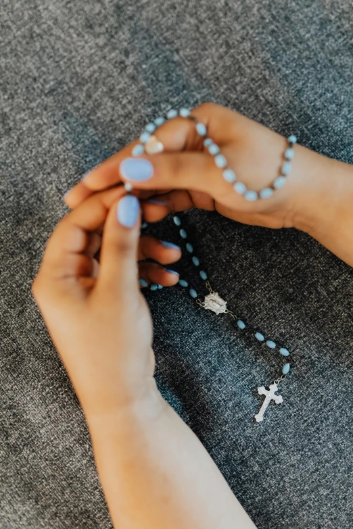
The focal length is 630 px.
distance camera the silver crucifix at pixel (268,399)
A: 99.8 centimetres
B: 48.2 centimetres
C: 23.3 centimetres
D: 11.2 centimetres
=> B
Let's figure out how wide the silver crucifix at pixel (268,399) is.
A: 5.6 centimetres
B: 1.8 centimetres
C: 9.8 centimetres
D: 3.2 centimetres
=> B
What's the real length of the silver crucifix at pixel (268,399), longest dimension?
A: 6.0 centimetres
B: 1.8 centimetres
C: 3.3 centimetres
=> C
